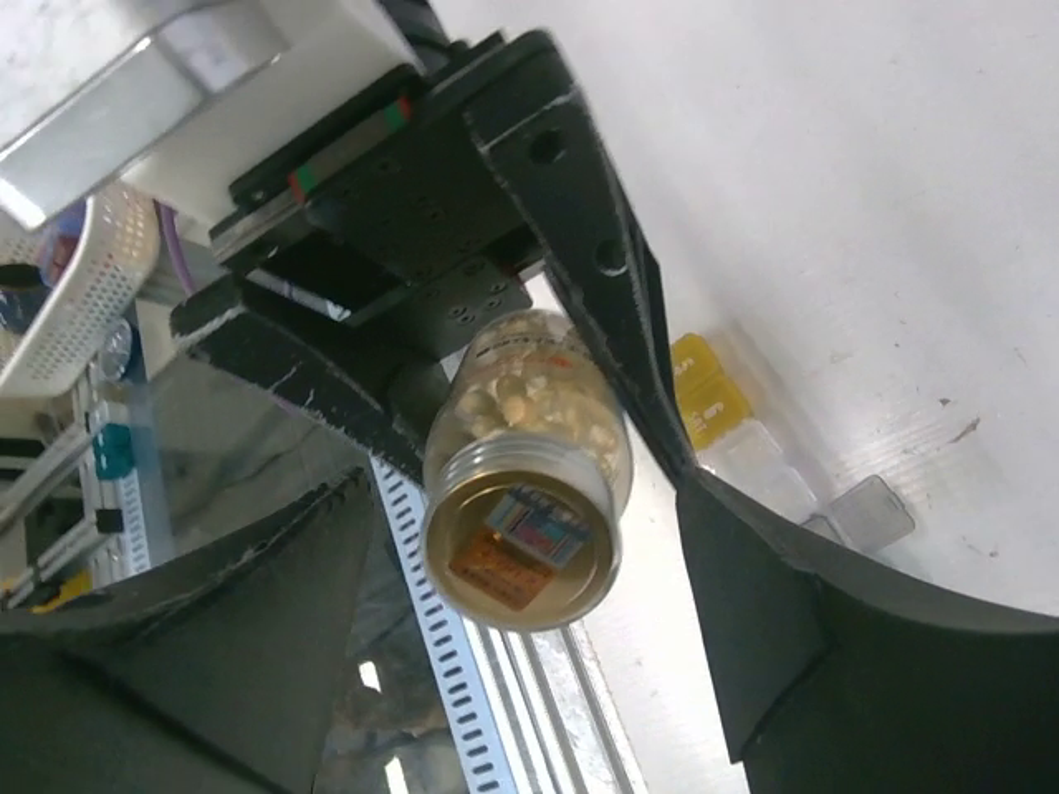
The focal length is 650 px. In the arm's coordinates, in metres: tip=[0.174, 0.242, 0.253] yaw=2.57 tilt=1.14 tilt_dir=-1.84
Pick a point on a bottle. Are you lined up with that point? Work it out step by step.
Bottle: pixel (527, 467)
Spot straight below the gripper: (525, 477)
Error right in the picture ≈ 0.017 m
Error up in the picture ≈ 0.001 m
Picture right, in the arm's axes = (cos(yaw), sin(yaw)) = (cos(2.57), sin(2.57)) = (-0.841, 0.541)
Picture up, in the arm's axes = (-sin(yaw), cos(yaw)) = (-0.541, -0.841)
Move = error right × picture right + error up × picture up = 0.017 × (-0.841, 0.541) + 0.001 × (-0.541, -0.841) = (-0.015, 0.008) m
New position = tip + move = (0.174, 0.242) + (-0.015, 0.008) = (0.159, 0.250) m
Length of the move = √((-0.015)² + 0.008²) = 0.017 m
Lined up (within 0.02 m)? 0.017 < 0.02, so yes
